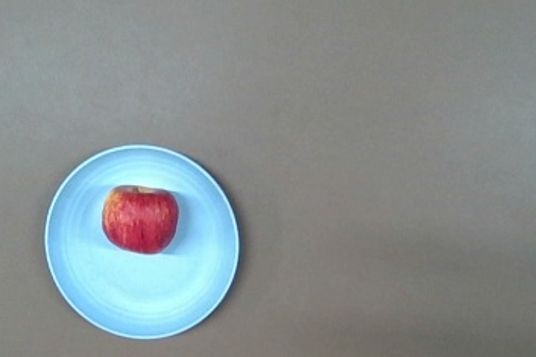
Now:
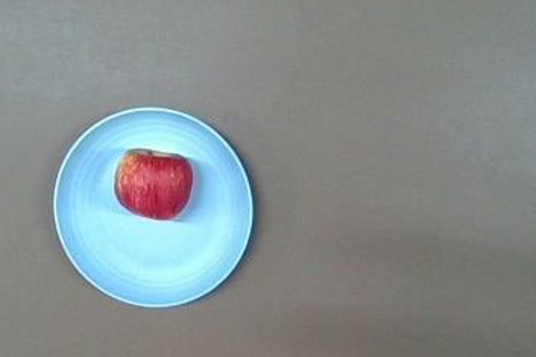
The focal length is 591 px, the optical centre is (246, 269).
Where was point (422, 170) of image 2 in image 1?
[405, 195]
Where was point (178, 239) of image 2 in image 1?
[167, 271]
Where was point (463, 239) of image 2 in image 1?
[449, 261]
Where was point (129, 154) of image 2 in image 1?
[115, 191]
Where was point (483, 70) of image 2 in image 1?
[460, 95]
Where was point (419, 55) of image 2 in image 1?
[397, 83]
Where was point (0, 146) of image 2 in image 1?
out of view
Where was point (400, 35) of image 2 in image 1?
[376, 65]
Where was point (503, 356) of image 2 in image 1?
out of view
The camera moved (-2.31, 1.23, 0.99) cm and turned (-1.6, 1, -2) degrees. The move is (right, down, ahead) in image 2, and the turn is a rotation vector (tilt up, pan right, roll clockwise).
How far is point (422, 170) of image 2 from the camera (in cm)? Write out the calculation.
Match in image 1: (405, 195)
Lens distortion: small
Corrected for the turn = (405, 195) rotated by (1.6, -1, 2) degrees = (397, 184)
Shift in x = 397 - 422 = -25 px
Pixels from centre = 397 - 246 = 151 px
Depth = (focal length · move right - pixels from centre · move ahead) / shift = (591 · (-2.31) - 151 · 0.99) / (-25) = (-1365.21 - 149.49) / (-25) = -1514.7 / (-25) = 60.6 cm
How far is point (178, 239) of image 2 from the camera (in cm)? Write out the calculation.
Match in image 1: (167, 271)
Lens distortion: small
Corrected for the turn = (167, 271) rotated by (1.6, -1, 2) degrees = (157, 252)
Shift in x = 157 - 178 = -21 px
Pixels from centre = 157 - 246 = -89 px
Depth = (focal length · move right - pixels from centre · move ahead) / shift = (591 · (-2.31) - (-89) · 0.99) / (-21) = (-1365.21 - (-88.11)) / (-21) = -1277.1 / (-21) = 60.8 cm
